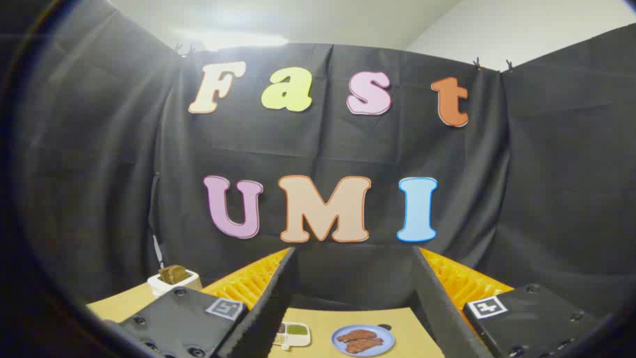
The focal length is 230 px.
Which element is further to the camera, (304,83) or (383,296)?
(304,83)

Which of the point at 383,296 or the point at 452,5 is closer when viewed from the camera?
the point at 383,296

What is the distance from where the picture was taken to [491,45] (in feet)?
2.897

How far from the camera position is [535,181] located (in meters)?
0.668

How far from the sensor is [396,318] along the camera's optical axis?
66.9 centimetres

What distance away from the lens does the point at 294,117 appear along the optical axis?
0.942m

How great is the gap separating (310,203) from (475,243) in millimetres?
799

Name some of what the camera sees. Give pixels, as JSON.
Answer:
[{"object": "small white dish", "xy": [292, 334]}, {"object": "blue plate", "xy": [363, 340]}]

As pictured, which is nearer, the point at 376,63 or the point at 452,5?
the point at 376,63

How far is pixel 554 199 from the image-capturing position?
553mm

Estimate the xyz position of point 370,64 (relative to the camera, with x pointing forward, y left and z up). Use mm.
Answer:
(931, -225, 618)

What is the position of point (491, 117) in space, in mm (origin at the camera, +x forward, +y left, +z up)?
(860, -861, 353)

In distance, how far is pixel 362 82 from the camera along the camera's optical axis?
3.027ft

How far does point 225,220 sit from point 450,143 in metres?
1.088

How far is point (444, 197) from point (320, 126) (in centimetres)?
63.6

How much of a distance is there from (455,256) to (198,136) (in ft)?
4.557

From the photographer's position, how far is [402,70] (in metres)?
0.914

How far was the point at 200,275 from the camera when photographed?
0.972 metres
